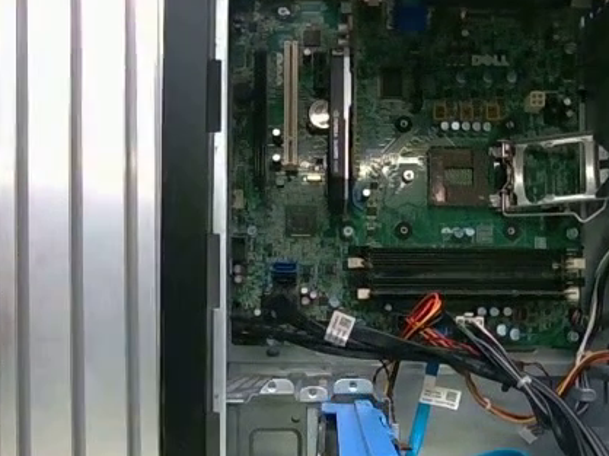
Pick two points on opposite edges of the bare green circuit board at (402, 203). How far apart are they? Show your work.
Physical size ≈ 20.2 cm
Edges: (398, 318), (410, 31)
Size in pixels = √((410 − 398)² + (318 − 31)²) = 287 px
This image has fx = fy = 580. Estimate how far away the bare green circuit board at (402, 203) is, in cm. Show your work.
Depth = focal length × physical size / size in pixels = 580 × 20.2 / 287 = 40.8 cm
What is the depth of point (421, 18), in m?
0.396
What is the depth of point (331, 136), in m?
0.333
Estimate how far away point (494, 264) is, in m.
0.393
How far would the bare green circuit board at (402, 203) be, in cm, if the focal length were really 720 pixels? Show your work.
Depth = focal length × physical size / size in pixels = 720 × 20.2 / 287 = 50.7 cm
